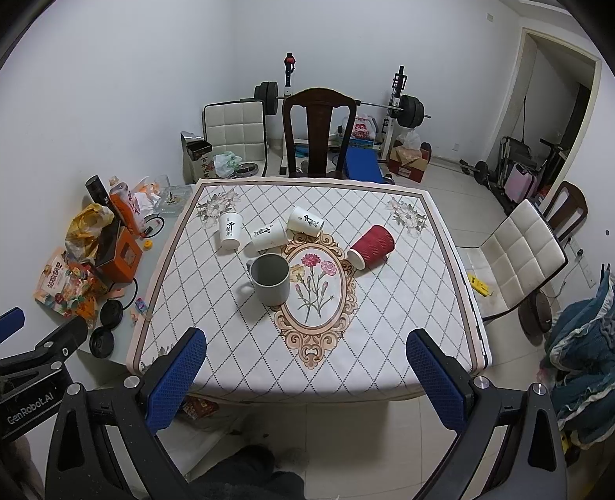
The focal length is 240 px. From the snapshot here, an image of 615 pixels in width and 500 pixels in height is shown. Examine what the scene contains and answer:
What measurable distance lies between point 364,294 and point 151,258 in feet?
2.055

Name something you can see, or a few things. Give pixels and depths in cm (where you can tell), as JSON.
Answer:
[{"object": "table", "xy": [404, 308], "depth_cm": 55.9}, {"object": "red ribbed paper cup", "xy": [372, 245], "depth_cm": 59.5}, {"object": "dark wooden chair", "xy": [316, 132], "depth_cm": 130.7}, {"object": "grey mug", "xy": [271, 279]}]

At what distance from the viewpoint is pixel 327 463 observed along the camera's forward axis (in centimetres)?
77.9

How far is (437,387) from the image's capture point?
7.6cm

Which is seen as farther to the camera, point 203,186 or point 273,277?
point 203,186

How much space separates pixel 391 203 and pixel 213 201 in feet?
2.049

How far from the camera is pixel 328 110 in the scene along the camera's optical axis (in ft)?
4.000

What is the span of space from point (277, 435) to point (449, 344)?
0.868 metres

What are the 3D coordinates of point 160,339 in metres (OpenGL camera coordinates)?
(-0.357, -0.211, -0.475)

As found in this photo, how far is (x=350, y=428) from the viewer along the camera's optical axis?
90.1 cm

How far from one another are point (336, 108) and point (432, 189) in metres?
1.253

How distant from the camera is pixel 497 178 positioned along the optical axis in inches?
90.52

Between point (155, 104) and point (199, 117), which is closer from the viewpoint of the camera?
point (155, 104)

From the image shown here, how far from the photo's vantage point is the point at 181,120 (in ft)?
3.488

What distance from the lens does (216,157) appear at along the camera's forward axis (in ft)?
4.336

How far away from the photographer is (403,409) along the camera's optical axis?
94.5 centimetres

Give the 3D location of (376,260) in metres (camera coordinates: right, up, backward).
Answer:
(0.181, -0.026, -0.614)
